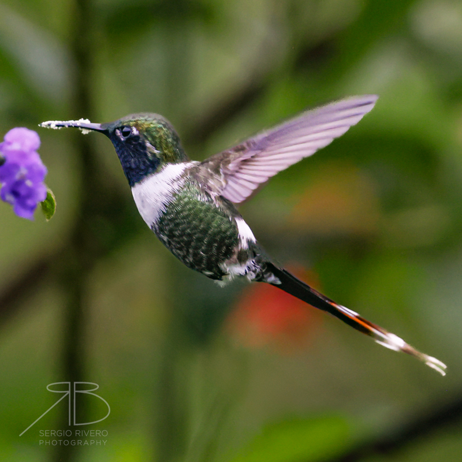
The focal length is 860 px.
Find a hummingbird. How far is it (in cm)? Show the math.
Location: (219, 193)
Opposite edges: (49, 120), (444, 366)
Apparent size = √((444 − 49)² + (366 − 120)²) = 465 px
Actual size ≈ 9.5 cm
Depth = focal length × actual size ÷ apparent size = 860 × 9.5 ÷ 465 = 17.6 cm
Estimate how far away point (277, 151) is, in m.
0.176
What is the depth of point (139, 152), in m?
0.170
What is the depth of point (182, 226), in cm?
17.5
